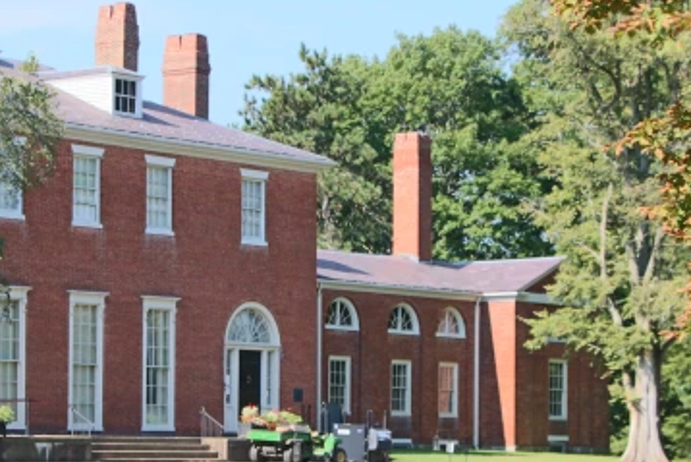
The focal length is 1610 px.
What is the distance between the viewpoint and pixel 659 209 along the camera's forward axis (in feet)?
41.0

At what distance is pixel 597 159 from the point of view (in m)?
45.0

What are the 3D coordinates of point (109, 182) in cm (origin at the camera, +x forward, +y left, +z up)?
(4098, 602, 123)

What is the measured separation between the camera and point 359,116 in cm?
7153

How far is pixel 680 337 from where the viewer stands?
1249cm

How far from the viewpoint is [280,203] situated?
45127mm

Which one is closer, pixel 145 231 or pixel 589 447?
pixel 145 231

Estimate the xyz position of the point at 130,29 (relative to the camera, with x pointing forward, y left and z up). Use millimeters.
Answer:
(44976, 5992, 5582)

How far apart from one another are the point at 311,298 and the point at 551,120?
8367mm

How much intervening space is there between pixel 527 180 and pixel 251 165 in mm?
24343

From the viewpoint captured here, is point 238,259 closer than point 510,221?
Yes

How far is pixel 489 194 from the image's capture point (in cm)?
6828

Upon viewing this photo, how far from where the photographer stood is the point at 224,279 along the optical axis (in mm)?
43514

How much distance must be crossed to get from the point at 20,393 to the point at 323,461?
758cm

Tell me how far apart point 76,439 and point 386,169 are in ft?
115

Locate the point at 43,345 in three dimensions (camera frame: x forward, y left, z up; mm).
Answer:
(39564, 7465, -2811)

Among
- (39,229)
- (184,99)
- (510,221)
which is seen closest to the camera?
(39,229)

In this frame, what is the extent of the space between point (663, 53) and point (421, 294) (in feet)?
41.6

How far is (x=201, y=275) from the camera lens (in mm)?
42965

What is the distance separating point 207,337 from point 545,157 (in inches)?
435

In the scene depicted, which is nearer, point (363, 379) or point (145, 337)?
point (145, 337)

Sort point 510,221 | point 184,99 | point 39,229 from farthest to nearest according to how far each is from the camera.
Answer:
point 510,221
point 184,99
point 39,229

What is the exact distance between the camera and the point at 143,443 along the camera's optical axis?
3916cm
